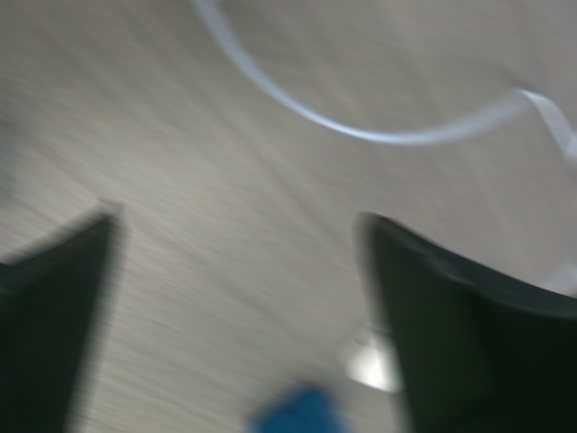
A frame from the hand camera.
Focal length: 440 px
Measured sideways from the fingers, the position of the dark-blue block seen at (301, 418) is 0.037 meters to the right.
